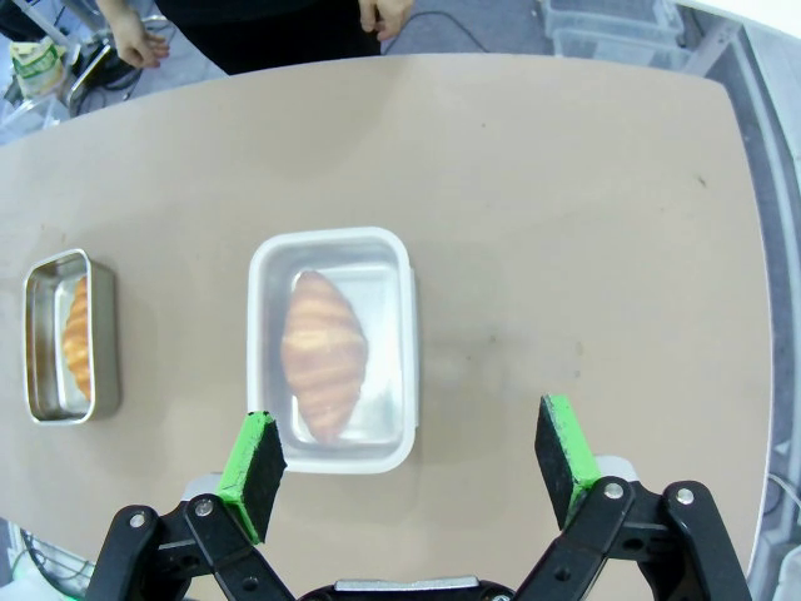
Edge to edge, how wide is the lidded container at (333,351) (cm)?
=> 13.7 centimeters.
At what distance from the camera does the lidded container at (333,351) appear (cm)?
=> 36.1 centimeters.
In the actual world, the lidded container at (333,351) is how far from the uncovered container at (71,336) (cm)?
=> 29.2 centimeters.
Tell me the distance from the viewpoint to the uncovered container at (71,336). Measure in cm.
=> 39.2 centimeters.
how big is the lidded container at (333,351) lengthwise
Measure in cm.
=> 19.4 centimeters.
